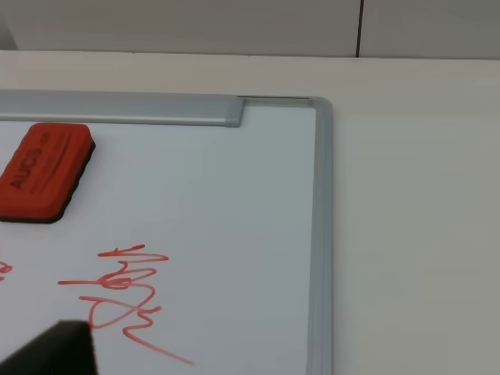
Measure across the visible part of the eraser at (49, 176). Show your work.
Actual size ≈ 6.3 cm
Opposite edges: (12, 157), (75, 189)
Size in pixels = sqrt((75 - 12)^2 + (189 - 157)^2) = 71 px
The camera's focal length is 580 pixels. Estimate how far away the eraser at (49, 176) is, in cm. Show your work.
Distance from the camera = focal length * actual size / size in pixels = 580 * 6.3 / 71 = 51.5 cm
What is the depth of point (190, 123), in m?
0.569
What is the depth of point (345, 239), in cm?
47.5
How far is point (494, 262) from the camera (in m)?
0.459
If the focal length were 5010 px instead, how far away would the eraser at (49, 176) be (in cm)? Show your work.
Distance from the camera = focal length * actual size / size in pixels = 5010 * 6.3 / 71 = 444.5 cm
